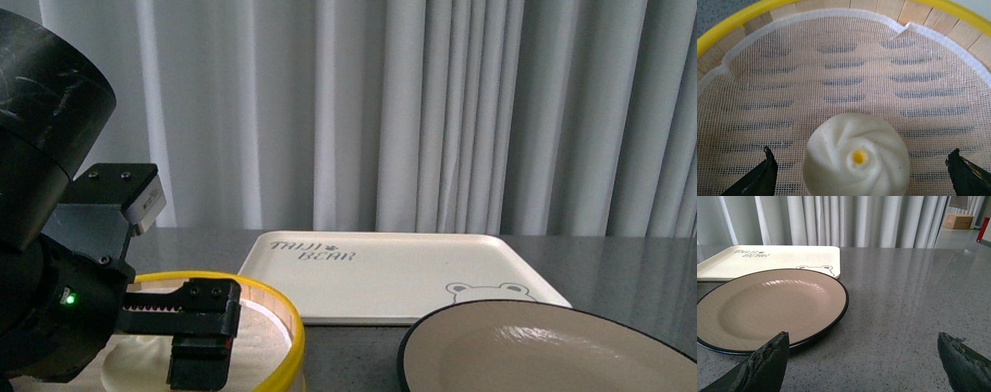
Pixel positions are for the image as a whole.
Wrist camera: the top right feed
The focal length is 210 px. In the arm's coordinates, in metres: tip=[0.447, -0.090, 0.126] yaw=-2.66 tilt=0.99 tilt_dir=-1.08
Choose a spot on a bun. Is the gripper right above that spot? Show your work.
Bun: pixel (856, 165)
Where the gripper would land: (862, 155)
Error right in the picture ≈ -0.005 m
Error up in the picture ≈ -0.008 m
Picture right, in the arm's axes = (cos(yaw), sin(yaw)) = (cos(-2.66), sin(-2.66)) = (-0.886, -0.463)
Picture up, in the arm's axes = (-sin(yaw), cos(yaw)) = (0.463, -0.886)
Move = error right * picture right + error up * picture up = -0.005 * (-0.886, -0.463) + (-0.008) * (0.463, -0.886) = (0.001, 0.009) m
New position = tip + move = (0.447, -0.090) + (0.001, 0.009) = (0.448, -0.081) m
Distance to move = sqrt(0.001^2 + 0.009^2) = 0.009 m
Lined up (within 0.02 m)? 0.009 < 0.02, so yes
